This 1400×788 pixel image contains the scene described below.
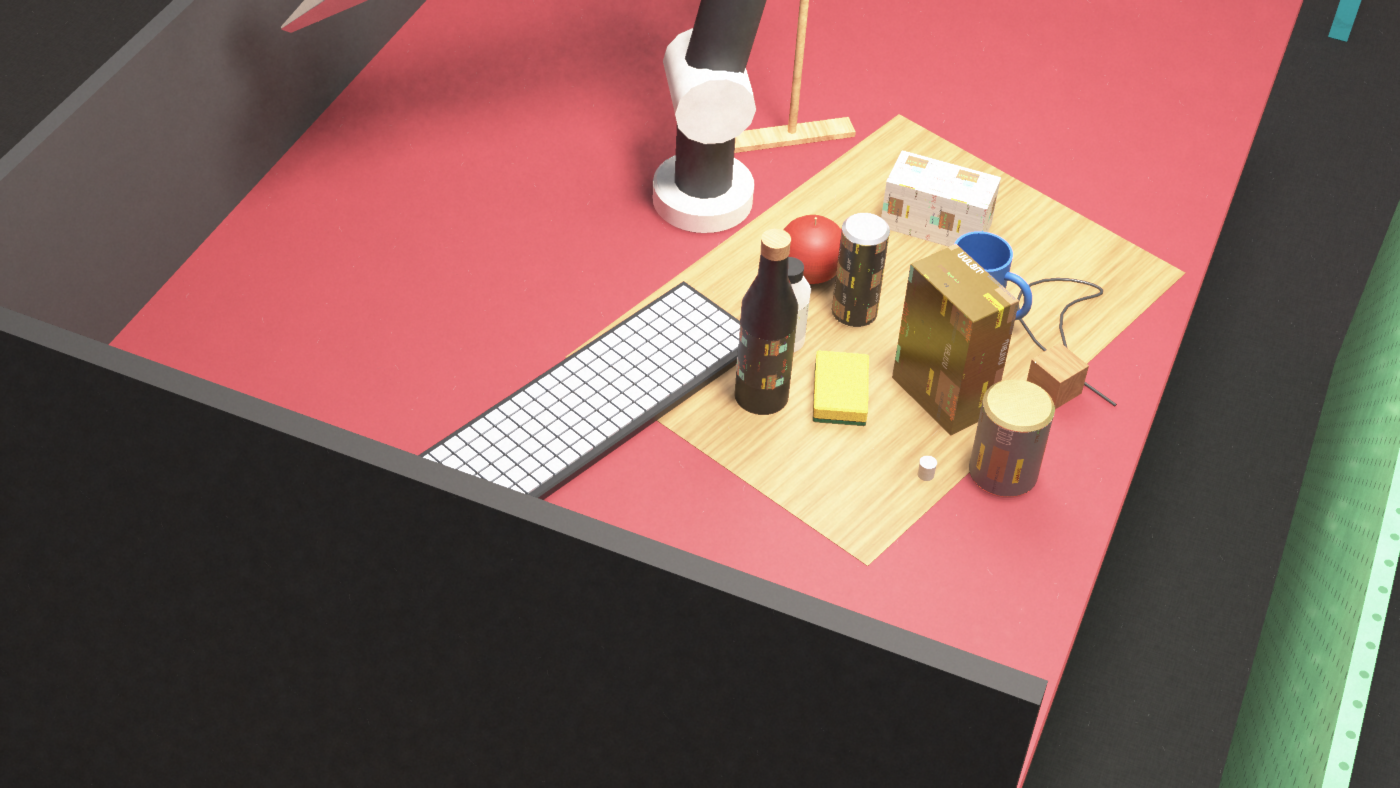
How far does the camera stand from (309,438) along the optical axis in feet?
4.272

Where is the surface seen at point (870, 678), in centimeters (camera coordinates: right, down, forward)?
(10.9, 18.2, 122.6)

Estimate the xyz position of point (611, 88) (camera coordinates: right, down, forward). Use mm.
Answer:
(-115, -396, 2487)

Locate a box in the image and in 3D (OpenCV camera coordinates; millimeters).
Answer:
(938,199), at (280, -228, 2255)

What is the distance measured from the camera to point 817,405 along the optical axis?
2.076 m

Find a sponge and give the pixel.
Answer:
(841,388)

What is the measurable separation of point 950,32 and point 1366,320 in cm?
82.3

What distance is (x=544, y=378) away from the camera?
2.097m

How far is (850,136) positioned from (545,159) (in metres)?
0.388

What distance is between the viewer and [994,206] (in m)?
2.304

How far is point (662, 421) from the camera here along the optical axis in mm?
2083

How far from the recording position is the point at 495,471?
6.567 feet

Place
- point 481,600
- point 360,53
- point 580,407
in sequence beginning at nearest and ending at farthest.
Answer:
point 481,600
point 580,407
point 360,53

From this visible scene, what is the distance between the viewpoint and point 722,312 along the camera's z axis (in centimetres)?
218.5

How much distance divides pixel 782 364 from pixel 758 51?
66.3cm

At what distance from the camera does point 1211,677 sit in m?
2.857

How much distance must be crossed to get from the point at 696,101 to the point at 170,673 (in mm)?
902

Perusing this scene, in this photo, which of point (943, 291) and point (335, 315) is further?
point (335, 315)

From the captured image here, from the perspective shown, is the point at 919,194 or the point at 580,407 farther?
the point at 919,194
